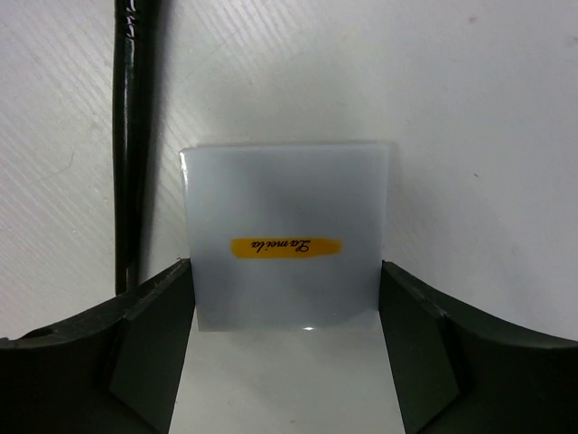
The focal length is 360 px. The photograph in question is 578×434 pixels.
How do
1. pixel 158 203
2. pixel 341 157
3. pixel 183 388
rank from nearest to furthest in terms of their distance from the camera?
pixel 341 157, pixel 158 203, pixel 183 388

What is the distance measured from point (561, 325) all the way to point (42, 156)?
24.7 centimetres

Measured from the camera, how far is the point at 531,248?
157mm

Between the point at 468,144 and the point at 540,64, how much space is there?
1.46 inches

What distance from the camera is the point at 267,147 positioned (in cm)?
12.7

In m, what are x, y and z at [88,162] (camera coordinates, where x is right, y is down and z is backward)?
(-0.079, -0.021, -0.142)

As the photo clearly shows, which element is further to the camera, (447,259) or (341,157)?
(447,259)

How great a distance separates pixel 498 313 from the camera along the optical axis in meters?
0.169

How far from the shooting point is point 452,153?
0.467ft

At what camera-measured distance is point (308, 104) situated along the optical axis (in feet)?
0.443

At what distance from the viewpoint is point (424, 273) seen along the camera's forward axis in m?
0.161

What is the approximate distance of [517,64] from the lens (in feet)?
0.430

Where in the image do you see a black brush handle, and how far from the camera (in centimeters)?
(135, 136), 12.9 centimeters

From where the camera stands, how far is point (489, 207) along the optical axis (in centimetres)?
15.0

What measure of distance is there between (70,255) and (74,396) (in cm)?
10.9

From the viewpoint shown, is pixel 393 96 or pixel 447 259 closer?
pixel 393 96

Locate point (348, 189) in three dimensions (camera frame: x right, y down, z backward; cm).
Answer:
(2.3, -1.0, -13.0)

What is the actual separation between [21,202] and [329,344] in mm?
151
